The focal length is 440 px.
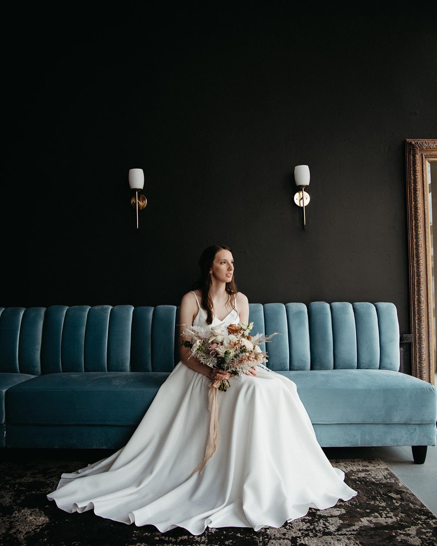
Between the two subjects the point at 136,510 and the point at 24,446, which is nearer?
the point at 136,510

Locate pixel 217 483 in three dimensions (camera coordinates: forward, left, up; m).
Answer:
(2.36, 0.00, -1.13)

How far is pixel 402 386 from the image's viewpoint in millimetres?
2988

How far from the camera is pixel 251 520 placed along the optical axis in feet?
6.89

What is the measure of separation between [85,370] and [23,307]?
40.2 inches

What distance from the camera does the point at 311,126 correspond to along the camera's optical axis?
4230 mm

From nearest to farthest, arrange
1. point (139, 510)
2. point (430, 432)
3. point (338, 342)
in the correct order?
point (139, 510) → point (430, 432) → point (338, 342)

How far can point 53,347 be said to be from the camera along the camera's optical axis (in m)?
3.77

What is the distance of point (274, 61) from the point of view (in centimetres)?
428

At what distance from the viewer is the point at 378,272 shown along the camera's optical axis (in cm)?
414

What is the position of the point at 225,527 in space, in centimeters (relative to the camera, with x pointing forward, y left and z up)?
(216, -4, -125)

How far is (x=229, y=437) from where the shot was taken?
245 cm

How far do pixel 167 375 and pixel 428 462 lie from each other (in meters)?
1.94

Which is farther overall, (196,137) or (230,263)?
(196,137)

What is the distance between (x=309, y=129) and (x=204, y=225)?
1383 millimetres

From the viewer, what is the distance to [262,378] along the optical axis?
108 inches

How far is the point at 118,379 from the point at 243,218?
1891mm

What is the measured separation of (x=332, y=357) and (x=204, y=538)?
1954 mm

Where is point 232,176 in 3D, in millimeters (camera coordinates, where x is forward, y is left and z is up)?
(4223, -139, 932)

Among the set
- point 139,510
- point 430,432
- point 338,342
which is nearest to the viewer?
point 139,510

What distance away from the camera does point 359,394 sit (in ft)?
9.72

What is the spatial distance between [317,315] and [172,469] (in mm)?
1808

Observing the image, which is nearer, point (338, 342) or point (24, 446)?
point (24, 446)
